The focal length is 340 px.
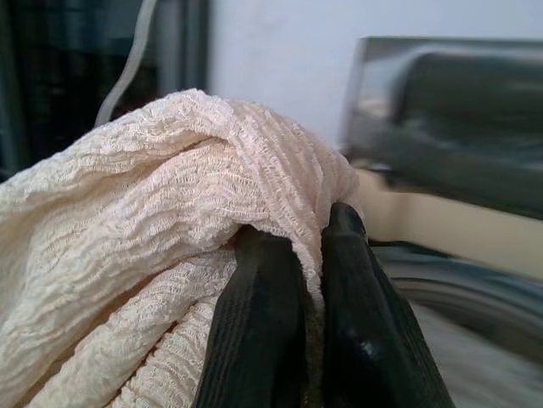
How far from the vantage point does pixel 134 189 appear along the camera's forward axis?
0.295ft

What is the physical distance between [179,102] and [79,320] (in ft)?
0.21

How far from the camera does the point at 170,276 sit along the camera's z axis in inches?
3.44

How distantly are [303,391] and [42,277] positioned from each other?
0.256ft

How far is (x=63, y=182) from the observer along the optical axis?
0.10 meters

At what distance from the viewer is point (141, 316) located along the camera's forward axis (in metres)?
0.09

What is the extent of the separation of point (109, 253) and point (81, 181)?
0.081 feet

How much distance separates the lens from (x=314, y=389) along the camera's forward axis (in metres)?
0.07

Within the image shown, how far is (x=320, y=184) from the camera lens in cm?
8.1

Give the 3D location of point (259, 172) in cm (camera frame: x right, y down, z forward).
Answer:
(-0.3, -0.6, 7.1)

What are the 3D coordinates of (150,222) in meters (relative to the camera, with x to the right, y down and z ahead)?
(-0.030, 0.006, 0.084)

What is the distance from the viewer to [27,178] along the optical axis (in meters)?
0.10

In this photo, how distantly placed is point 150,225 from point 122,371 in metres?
0.04

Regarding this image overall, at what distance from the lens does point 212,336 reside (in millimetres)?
60

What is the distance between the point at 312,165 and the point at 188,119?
32mm

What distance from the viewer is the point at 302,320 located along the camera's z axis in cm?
6.1

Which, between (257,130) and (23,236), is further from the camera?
(23,236)

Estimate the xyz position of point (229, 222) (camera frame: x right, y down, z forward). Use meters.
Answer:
(-0.009, 0.005, 0.076)

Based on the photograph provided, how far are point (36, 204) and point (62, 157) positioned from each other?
1.7cm
